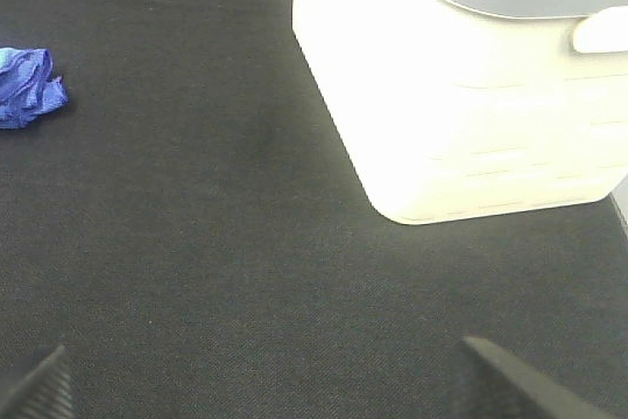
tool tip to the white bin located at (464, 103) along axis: 9.3 inches.
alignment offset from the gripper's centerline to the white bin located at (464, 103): 4.9 inches right / 0.9 inches up.
